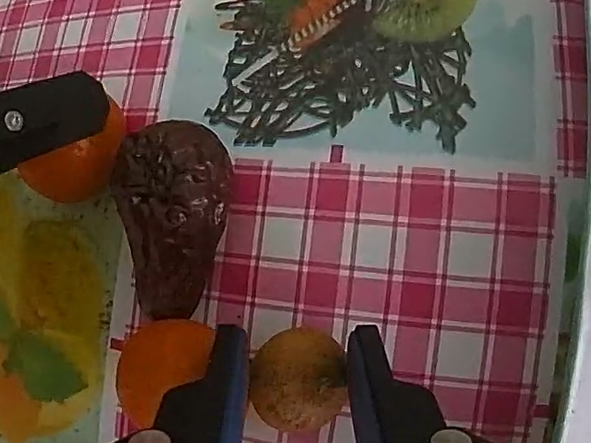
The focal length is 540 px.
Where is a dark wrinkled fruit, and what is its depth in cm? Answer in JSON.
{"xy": [172, 175], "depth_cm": 13.1}
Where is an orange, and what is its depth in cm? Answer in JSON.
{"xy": [168, 355], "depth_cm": 12.3}
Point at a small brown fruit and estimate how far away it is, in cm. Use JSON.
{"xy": [301, 367], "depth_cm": 11.9}
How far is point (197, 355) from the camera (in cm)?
12.4
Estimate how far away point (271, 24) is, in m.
0.162
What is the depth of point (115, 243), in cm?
16.4
